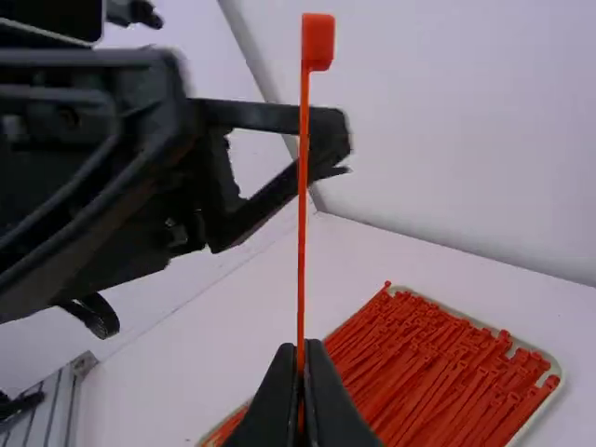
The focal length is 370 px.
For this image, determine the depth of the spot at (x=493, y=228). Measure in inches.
21.3 in
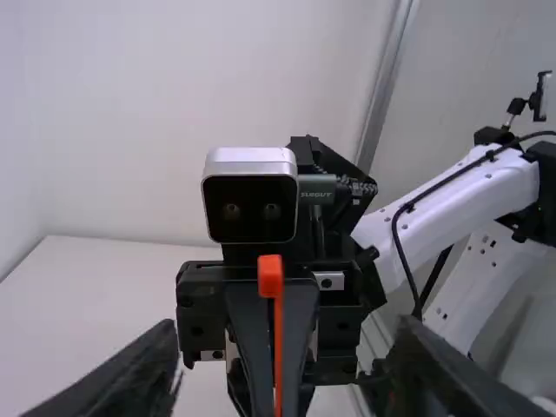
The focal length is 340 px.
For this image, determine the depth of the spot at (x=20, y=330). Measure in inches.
23.1 in
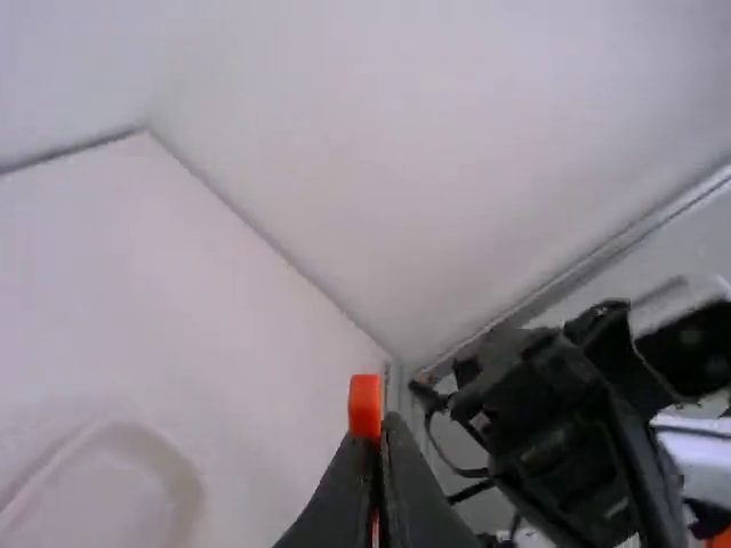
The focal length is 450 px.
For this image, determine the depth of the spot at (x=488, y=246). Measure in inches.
35.7 in
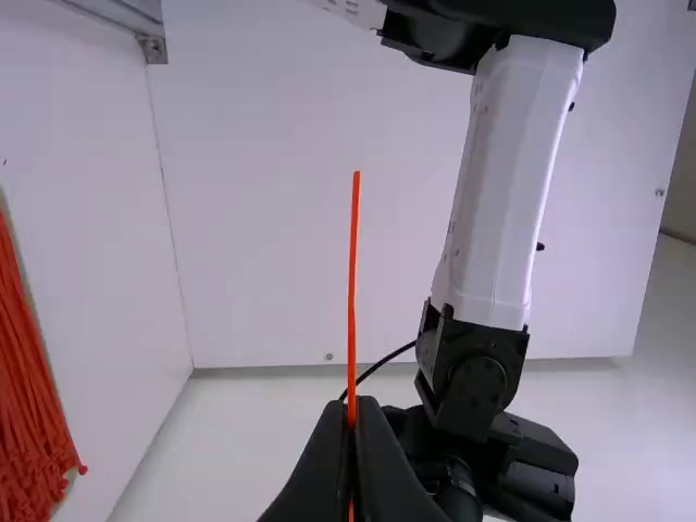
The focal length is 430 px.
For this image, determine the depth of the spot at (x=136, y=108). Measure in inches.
27.2 in
